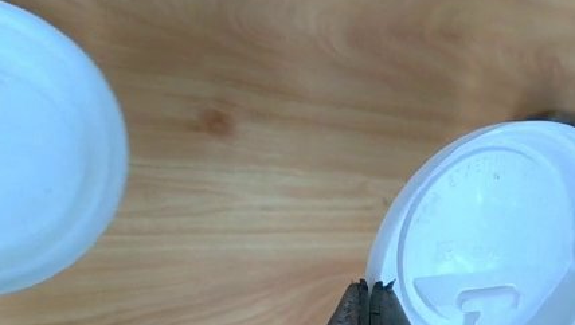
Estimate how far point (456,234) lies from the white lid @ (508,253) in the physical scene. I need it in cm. around 2.2 cm
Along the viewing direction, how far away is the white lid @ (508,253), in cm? around 16.4 cm
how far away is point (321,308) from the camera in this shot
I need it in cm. around 31.3 cm
